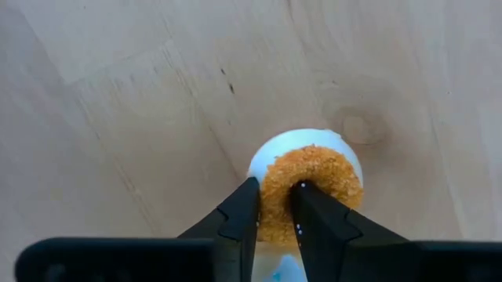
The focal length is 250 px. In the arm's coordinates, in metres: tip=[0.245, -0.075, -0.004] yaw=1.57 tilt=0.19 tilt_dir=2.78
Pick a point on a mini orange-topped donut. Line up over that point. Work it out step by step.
Mini orange-topped donut: pixel (314, 176)
Spot straight below the gripper: (276, 188)
Gap right in the image ≈ 0.011 m
Gap up in the image ≈ 0.010 m
Image right, in the arm's axes = (cos(yaw), sin(yaw)) = (cos(1.57), sin(1.57)) = (0.001, 1.000)
Image up, in the arm's axes = (-sin(yaw), cos(yaw)) = (-1.000, 0.001)
Move = gap right * image right + gap up * image up = 0.011 * (0.001, 1.000) + 0.010 * (-1.000, 0.001) = (-0.010, 0.011) m
New position = tip + move = (0.245, -0.075) + (-0.010, 0.011) = (0.235, -0.064) m
Distance to move = sqrt((-0.010)^2 + 0.011^2) = 0.015 m
Lined up before the move (within 0.02 m)? 0.015 < 0.02, so yes
